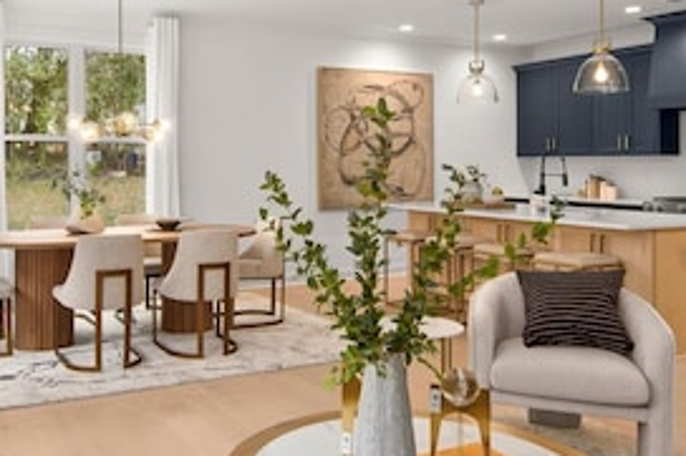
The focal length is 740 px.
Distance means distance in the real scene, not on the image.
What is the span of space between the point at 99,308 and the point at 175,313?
119 centimetres

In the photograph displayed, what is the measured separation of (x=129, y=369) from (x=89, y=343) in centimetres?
78

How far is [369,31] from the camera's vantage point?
786 cm

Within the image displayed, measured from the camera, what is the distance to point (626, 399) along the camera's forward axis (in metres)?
3.02

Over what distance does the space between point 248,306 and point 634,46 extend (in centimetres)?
474

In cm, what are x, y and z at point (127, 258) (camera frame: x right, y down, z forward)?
(-132, 18, 437)

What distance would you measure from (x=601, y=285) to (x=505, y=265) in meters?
2.27

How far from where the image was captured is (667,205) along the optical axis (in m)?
7.36

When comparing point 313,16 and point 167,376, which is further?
point 313,16

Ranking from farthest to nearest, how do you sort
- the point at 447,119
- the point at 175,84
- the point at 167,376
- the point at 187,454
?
the point at 447,119 → the point at 175,84 → the point at 167,376 → the point at 187,454

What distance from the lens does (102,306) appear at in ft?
14.1

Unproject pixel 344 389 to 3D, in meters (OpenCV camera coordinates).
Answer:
(-0.01, 0.39, 1.90)

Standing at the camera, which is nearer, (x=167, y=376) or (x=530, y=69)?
(x=167, y=376)

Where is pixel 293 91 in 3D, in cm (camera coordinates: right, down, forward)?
(-54, -142, 754)

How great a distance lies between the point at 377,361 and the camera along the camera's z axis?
174 cm

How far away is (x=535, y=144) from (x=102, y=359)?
19.8 ft

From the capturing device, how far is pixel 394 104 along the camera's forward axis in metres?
8.20

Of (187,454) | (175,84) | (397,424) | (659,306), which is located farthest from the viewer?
(175,84)

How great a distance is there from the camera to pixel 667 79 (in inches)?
286

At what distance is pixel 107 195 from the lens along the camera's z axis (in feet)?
21.9

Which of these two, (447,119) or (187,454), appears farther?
(447,119)

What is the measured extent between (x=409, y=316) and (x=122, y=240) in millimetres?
2956

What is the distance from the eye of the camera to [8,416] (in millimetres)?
3597
